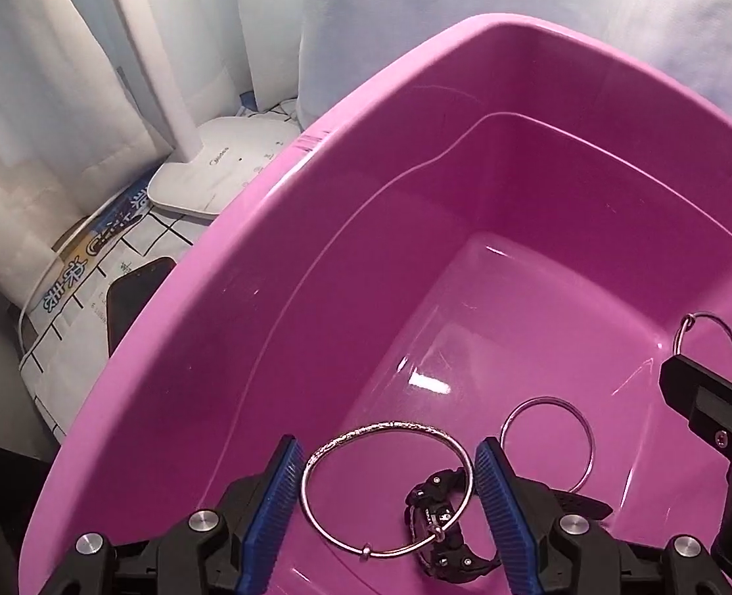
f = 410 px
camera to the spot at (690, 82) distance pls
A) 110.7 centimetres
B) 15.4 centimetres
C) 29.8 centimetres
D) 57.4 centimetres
B) 15.4 centimetres
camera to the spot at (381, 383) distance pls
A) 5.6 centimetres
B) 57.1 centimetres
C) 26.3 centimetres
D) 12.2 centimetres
C) 26.3 centimetres
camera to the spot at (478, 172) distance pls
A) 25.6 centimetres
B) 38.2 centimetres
A) 25.6 centimetres
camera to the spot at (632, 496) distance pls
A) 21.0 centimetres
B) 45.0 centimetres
A) 21.0 centimetres
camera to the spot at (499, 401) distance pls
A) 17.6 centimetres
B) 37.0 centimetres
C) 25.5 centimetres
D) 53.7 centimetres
C) 25.5 centimetres
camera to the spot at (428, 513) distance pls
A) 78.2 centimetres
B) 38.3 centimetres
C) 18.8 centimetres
C) 18.8 centimetres
